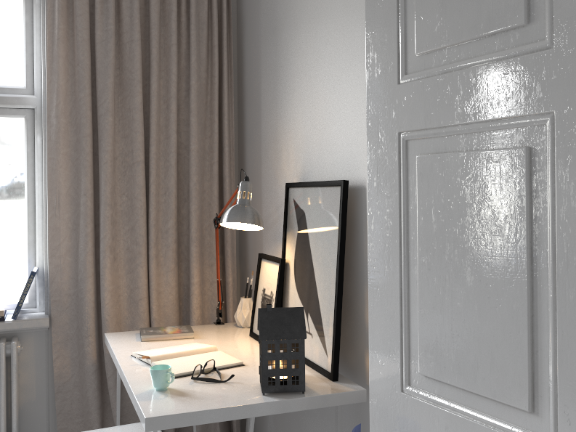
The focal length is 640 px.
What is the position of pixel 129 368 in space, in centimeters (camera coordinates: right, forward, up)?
(-52, 214, -50)

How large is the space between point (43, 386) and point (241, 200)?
4.30 feet

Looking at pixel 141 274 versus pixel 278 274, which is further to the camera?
pixel 141 274

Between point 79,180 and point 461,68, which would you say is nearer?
point 461,68

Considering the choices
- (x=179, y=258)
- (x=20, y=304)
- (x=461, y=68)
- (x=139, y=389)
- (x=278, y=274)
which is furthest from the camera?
(x=179, y=258)

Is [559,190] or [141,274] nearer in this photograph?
[559,190]

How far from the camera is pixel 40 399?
288 centimetres

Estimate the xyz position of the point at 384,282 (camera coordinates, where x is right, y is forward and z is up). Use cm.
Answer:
(23, 156, -16)

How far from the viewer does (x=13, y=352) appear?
106 inches

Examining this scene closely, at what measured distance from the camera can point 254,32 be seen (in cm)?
290

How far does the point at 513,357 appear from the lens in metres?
1.24

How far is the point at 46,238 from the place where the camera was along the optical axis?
286cm

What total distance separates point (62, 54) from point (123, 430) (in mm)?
1586

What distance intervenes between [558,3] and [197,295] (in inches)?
83.6

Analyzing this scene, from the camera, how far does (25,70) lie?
2894 millimetres

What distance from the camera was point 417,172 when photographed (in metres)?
1.45

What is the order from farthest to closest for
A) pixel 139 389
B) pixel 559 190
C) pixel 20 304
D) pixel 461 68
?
pixel 20 304, pixel 139 389, pixel 461 68, pixel 559 190

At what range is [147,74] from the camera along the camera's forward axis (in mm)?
2947

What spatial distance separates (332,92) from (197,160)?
978 mm

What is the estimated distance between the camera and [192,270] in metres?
2.91

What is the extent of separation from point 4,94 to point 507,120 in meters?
2.36

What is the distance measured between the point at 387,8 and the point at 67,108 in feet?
5.73

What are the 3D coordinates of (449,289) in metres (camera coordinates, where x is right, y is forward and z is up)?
(0.34, 1.38, -0.15)
